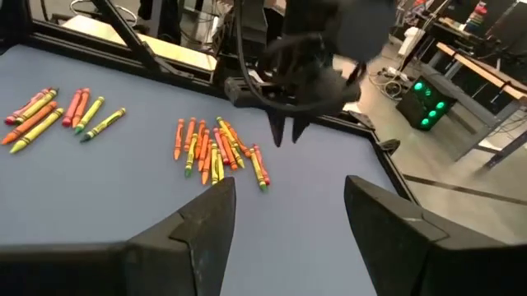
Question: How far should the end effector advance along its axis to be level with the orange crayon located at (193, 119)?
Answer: ~0.351 m.

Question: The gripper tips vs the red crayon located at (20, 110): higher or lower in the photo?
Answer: Lower.

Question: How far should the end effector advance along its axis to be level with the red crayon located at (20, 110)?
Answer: ~0.243 m.

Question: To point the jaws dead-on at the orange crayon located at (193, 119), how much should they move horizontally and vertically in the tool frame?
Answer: Left by 0.130 m, then down by 0.064 m.

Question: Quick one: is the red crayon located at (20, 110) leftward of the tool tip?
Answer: Yes.

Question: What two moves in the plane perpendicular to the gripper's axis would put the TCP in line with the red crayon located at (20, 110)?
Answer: Left by 0.325 m, then down by 0.023 m.

